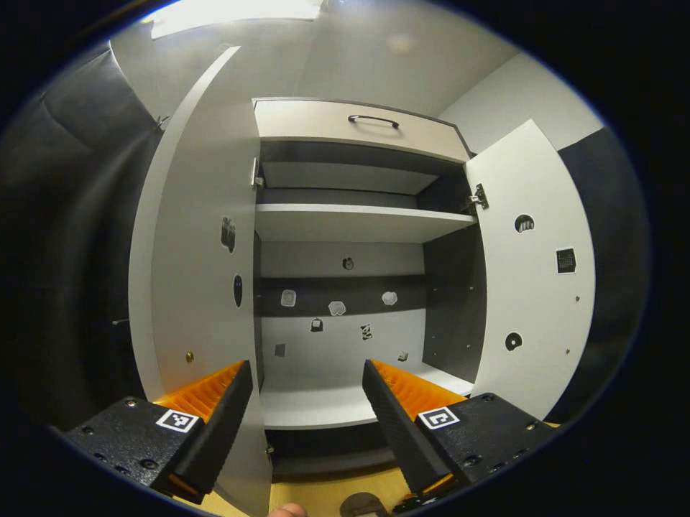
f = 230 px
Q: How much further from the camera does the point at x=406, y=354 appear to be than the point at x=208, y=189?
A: Depth-wise, the point at x=406, y=354 exceeds the point at x=208, y=189 by 496 millimetres.
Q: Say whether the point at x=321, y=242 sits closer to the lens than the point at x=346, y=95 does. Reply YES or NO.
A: YES.
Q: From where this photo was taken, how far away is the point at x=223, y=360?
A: In this image, the depth of the point at x=223, y=360 is roughly 155 millimetres.
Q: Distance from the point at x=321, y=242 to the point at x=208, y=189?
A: The distance of the point at x=208, y=189 from the point at x=321, y=242 is about 482 millimetres.
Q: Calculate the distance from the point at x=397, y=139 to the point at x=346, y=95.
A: The direct distance between the point at x=397, y=139 and the point at x=346, y=95 works out to 1328 millimetres.
